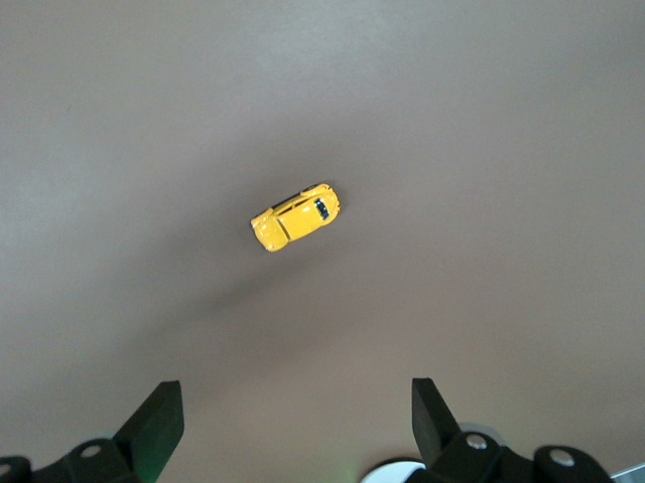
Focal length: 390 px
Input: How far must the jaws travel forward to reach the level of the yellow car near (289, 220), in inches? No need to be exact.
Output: That'd be 11 in.
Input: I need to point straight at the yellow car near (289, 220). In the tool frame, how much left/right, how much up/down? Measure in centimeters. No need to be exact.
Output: The sideways and vertical offset from the gripper's axis to the yellow car near (289, 220) is 3 cm left and 5 cm up.
